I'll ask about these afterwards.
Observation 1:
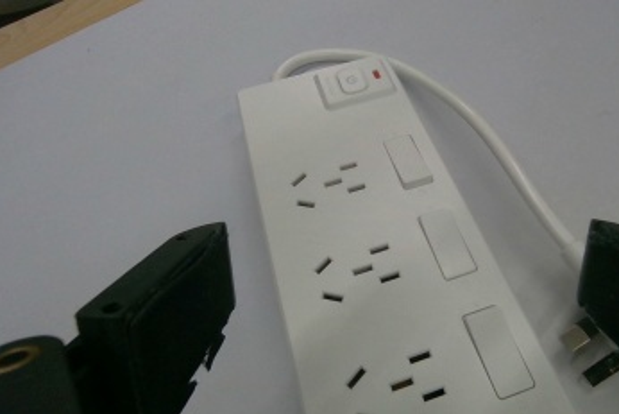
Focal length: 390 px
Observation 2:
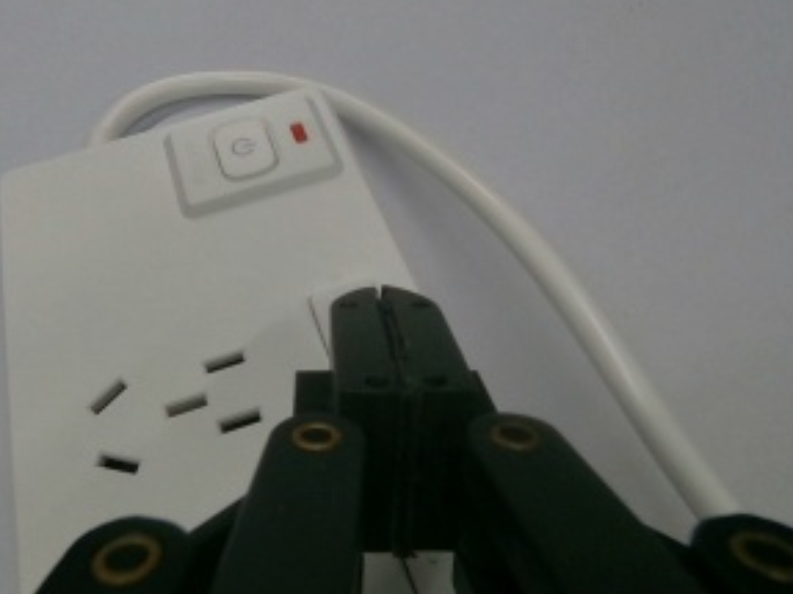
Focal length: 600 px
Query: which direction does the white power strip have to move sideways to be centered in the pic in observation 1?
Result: left
